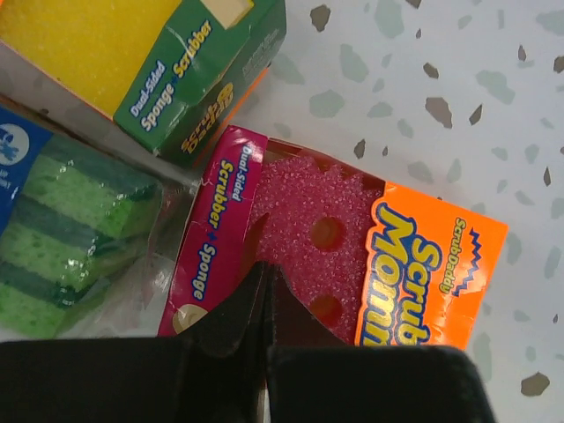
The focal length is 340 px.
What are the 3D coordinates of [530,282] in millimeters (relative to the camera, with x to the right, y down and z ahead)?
(144, 40, 201)

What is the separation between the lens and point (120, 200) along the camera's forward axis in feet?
0.350

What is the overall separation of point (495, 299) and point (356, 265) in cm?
10.9

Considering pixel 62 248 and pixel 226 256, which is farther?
pixel 226 256

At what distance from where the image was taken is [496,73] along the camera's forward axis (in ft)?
0.631

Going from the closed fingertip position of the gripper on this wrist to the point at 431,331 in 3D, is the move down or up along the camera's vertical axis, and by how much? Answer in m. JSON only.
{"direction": "down", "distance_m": 0.027}

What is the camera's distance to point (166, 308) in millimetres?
141

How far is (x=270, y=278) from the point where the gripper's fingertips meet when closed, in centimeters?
2.6

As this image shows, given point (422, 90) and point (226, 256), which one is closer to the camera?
point (226, 256)

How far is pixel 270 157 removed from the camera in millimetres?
145

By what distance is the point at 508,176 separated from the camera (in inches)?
7.73

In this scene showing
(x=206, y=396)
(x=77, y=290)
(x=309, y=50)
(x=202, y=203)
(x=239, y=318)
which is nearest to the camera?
(x=206, y=396)

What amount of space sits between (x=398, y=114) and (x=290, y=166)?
80mm

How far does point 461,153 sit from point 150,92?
165 mm

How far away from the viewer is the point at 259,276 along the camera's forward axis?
124 millimetres

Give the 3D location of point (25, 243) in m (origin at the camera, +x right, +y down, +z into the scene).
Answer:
(-0.079, 0.009, 0.102)

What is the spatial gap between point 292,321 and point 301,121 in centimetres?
12.3

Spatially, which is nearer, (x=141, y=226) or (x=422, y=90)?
(x=141, y=226)

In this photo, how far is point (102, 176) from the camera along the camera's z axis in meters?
0.105

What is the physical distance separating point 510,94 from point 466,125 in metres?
0.032

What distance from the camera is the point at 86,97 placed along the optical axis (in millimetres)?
107

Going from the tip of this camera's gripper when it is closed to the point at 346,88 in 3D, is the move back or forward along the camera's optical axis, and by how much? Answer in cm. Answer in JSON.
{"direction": "forward", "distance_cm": 3.6}

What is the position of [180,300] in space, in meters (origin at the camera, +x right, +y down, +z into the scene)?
(-0.044, 0.035, 0.140)

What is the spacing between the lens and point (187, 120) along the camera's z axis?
114 mm

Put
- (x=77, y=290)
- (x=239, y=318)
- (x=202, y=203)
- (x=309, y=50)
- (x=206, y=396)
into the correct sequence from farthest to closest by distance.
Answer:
1. (x=309, y=50)
2. (x=202, y=203)
3. (x=77, y=290)
4. (x=239, y=318)
5. (x=206, y=396)

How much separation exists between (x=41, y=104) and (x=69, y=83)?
0.268ft

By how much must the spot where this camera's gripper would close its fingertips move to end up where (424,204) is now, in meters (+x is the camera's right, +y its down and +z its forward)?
(0.068, -0.029, 0.002)
